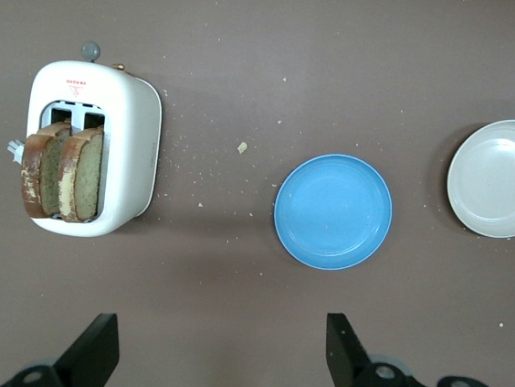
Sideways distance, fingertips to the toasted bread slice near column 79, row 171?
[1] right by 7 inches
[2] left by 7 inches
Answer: 2
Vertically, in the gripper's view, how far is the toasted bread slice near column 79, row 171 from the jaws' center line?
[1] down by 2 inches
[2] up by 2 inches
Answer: 2
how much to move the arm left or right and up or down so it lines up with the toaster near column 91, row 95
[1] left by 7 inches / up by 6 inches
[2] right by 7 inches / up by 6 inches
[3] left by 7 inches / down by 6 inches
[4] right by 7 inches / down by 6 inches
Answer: 1
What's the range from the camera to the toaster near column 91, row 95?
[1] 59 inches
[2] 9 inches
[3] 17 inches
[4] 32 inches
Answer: 3
